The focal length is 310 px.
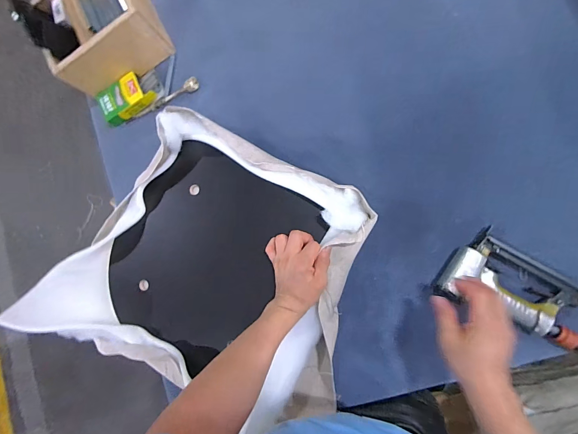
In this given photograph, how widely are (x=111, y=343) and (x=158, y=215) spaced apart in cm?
26.2

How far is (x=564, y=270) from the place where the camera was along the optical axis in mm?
522

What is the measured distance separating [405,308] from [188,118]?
1.784ft

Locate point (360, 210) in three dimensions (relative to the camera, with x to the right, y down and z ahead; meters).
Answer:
(0.122, -0.010, 0.533)

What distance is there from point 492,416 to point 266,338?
300mm

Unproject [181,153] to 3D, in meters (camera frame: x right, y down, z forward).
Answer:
(-0.216, -0.127, 0.624)

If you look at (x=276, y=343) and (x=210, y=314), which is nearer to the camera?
(x=276, y=343)

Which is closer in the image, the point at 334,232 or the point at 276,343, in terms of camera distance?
the point at 276,343

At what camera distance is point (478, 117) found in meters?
0.556

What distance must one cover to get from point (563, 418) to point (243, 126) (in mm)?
999

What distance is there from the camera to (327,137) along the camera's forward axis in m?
0.657

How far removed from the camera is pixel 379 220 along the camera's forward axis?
599 mm

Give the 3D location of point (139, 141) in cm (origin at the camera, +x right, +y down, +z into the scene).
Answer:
(-36.4, -18.2, 75.3)

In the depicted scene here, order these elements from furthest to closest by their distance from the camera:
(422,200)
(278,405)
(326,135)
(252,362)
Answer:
1. (326,135)
2. (422,200)
3. (278,405)
4. (252,362)

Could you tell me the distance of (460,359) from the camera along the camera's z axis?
41.6cm

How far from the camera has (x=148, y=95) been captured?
0.707 m

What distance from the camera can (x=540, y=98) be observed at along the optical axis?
1.730 ft

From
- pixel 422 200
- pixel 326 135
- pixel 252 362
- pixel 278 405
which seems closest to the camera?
pixel 252 362

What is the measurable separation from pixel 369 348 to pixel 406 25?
0.627 metres

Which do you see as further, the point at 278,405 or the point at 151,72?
the point at 151,72

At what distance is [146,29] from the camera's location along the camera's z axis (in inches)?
25.83

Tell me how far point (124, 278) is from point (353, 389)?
50.2 centimetres

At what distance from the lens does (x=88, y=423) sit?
4.769 ft
